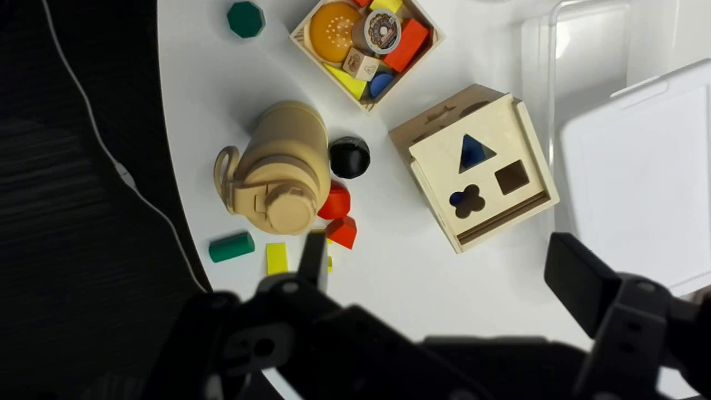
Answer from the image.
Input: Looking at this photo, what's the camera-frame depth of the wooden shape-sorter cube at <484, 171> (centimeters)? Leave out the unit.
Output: 49
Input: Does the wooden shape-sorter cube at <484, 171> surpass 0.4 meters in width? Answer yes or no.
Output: no
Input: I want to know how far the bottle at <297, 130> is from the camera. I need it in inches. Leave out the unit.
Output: 16
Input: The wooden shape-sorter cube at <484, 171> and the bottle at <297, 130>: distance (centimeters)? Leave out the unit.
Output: 23
